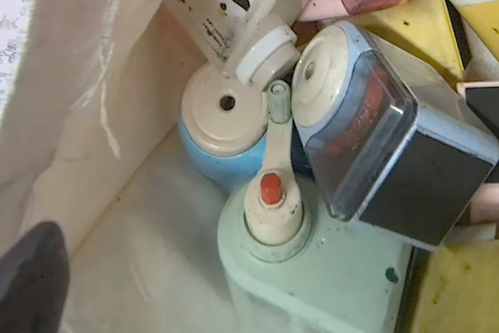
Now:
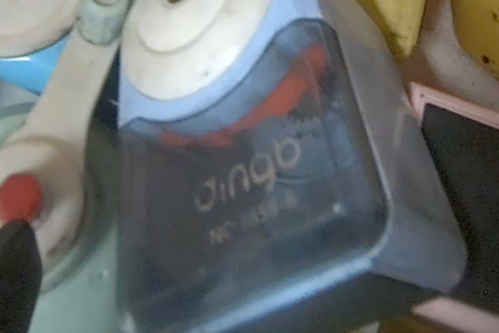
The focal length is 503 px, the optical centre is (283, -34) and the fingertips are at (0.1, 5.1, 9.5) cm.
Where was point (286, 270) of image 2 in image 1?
[386, 151]
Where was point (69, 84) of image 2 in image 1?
[274, 145]
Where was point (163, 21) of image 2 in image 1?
[306, 88]
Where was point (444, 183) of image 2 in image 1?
[482, 118]
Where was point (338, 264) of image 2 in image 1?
[404, 136]
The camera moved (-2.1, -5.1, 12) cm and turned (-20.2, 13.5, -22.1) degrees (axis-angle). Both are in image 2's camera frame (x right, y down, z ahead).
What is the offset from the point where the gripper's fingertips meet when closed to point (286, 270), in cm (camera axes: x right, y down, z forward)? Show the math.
In image 1: (386, 151)
Lens distortion: small
Without the rotation = (386, 151) rotated by (20.2, -13.5, 22.1) degrees = (226, -30)
Parallax in y = -30 - 270 = -300 px
Pixels from centre = -30 - (-34) = 4 px
Depth = (focal length * move down - pixels from centre * move ahead) / parallax = (503 * (-5.1) - 4 * 12) / (-300) = (-2565.3 - 48) / (-300) = -2613.3 / (-300) = 8.7 cm
Right of the camera: about 0.1 cm
Down from the camera: about 4.9 cm
Offset = (right, down, depth) - fingertips = (0.1, 4.9, 8.7) - (0.1, 5.1, 9.5) = (0.0, -0.2, -0.8) cm
If I closed now, would that point be between the fingertips? yes
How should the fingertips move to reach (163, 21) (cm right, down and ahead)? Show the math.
In image 1: (306, 88)
Lens distortion: small, but non-square pixels can throw off triangulation
Depth: about 11.6 cm
Right of the camera = (x - centre x) * depth / focal length = (163 - 283) * 11.6 / 503 = -2.8 cm
Down from the camera = (y - centre y) * depth / focal length = (21 - (-34)) * 11.6 / 503 = 1.3 cm
Offset = (right, down, depth) - fingertips = (-2.8, 1.3, 11.6) - (0.1, 5.1, 9.5) = (-2.9, -3.8, 2.1) cm
If I closed now, would that point be between the fingertips? no
